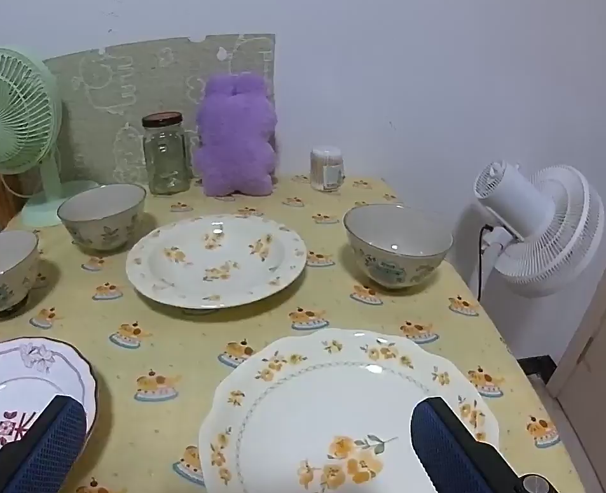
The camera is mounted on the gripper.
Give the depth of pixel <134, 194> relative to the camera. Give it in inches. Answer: approximately 20.2 in
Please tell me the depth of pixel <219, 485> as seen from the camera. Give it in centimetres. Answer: approximately 20.1 cm
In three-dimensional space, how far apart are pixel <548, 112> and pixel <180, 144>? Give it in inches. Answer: approximately 32.6 in
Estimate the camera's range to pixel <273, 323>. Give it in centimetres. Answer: approximately 38.4 cm
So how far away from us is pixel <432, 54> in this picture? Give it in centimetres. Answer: approximately 69.1 cm
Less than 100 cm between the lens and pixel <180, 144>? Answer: yep
